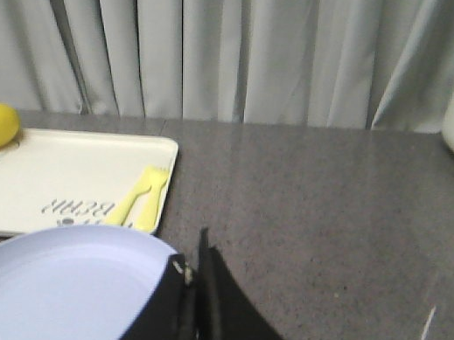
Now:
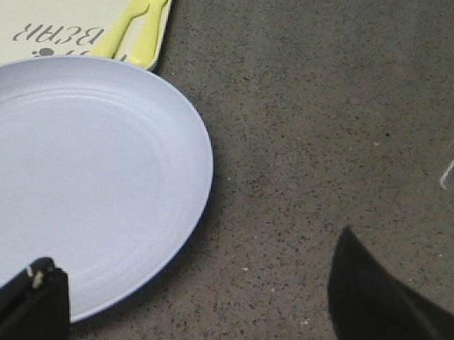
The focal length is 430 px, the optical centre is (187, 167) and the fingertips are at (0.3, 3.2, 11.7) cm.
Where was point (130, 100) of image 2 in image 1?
[135, 258]
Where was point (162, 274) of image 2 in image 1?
out of view
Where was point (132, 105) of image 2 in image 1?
[136, 262]
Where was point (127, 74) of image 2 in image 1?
[132, 238]
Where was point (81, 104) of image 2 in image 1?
[94, 262]
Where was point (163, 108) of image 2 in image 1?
[161, 264]
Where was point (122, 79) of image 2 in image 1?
[128, 242]
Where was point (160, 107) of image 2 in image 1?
[159, 263]
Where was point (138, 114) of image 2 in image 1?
[141, 269]
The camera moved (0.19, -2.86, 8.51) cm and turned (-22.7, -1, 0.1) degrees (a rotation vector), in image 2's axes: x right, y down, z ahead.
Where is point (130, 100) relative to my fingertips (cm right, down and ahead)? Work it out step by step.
In image 1: (135, 258)
Lens distortion: small
Without the rotation = (135, 258) rotated by (22.7, 1, -0.1) degrees = (143, 85)
Disparity in y = 85 − 100 = -15 px
Pixels from centre = 85 − 167 = -82 px
Depth = (focal length × move down − pixels from centre × move ahead) ÷ disparity = (430 × (-2.86) − (-82) × 8.51) ÷ (-15) = (-1229.8 − (-697.82)) ÷ (-15) = -531.98 ÷ (-15) = 35.5 cm
Right of the camera = (x − centre x) × depth ÷ focal length = (130 − 187) × 35.5 ÷ 430 = -4.7 cm
Down from the camera = (y − centre y) × depth ÷ focal length = (100 − 167) × 35.5 ÷ 430 = -5.5 cm
From the fingertips = (right, down, depth) − fingertips = (-4.7, -5.5, 35.5) − (0.3, 3.2, 11.7) = (-5.0, -8.7, 23.8) cm
Between the fingers? no
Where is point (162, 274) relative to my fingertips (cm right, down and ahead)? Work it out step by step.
In image 1: out of view, so can't triangulate
Depth ≈ 26.9 cm
Right of the camera = (x − centre x) × depth ÷ focal length = (162 − 187) × 26.9 ÷ 430 = -1.6 cm
Down from the camera = (y − centre y) × depth ÷ focal length = (274 − 167) × 26.9 ÷ 430 = 6.7 cm
From the fingertips = (right, down, depth) − fingertips = (-1.6, 6.7, 26.9) − (0.3, 3.2, 11.7) = (-1.9, 3.5, 15.2) cm
Between the fingers? no
